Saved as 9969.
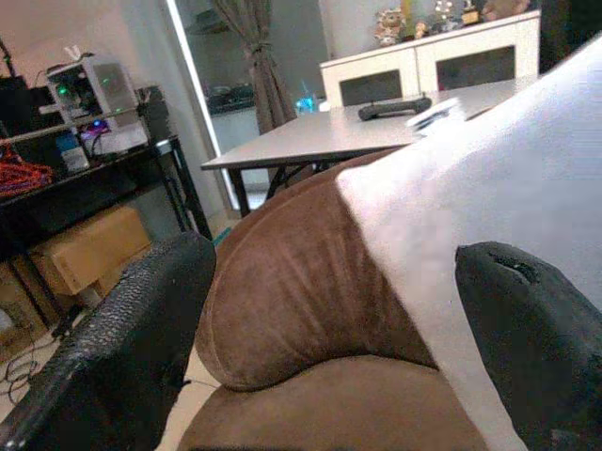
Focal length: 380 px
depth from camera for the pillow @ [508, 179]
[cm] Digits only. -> 17.3
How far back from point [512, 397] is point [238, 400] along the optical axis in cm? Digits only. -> 60.5
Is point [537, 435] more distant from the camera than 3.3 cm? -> Yes
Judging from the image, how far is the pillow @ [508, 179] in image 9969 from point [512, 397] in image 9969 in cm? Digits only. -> 11.9
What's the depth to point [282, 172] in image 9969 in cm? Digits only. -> 108.2
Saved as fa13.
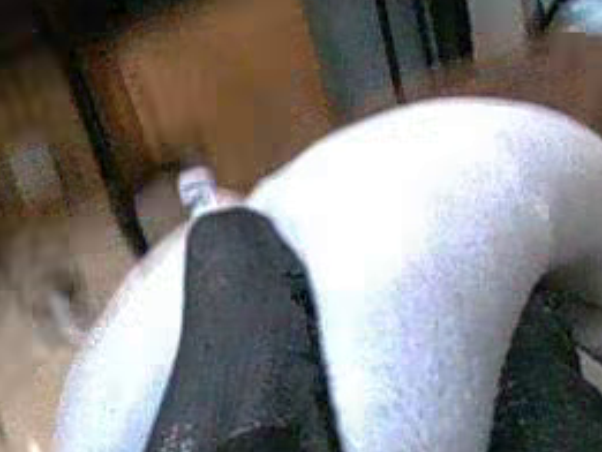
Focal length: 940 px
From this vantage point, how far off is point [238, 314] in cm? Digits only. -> 7.1
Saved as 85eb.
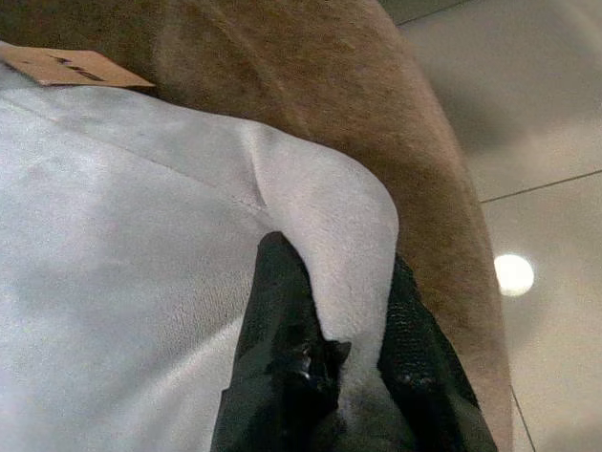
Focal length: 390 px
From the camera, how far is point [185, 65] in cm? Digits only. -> 21.8
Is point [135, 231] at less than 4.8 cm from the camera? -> No
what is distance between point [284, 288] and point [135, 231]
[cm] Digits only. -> 5.9
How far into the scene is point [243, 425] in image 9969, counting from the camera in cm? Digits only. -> 62.3
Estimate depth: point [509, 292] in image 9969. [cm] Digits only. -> 7.6
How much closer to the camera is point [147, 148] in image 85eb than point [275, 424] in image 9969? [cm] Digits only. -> 48.9
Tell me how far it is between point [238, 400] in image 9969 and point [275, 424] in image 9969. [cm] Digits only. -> 10.6
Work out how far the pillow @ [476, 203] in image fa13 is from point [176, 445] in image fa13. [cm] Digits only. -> 3.1
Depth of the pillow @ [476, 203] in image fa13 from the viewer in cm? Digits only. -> 7.6
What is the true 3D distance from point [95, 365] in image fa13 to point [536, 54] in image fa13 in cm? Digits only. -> 63.5
